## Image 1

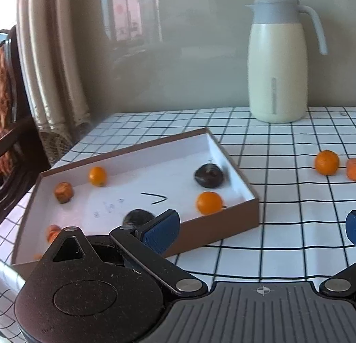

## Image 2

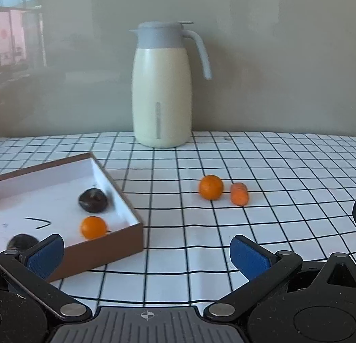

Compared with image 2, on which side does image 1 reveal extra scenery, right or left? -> left
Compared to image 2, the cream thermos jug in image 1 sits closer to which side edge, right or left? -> right
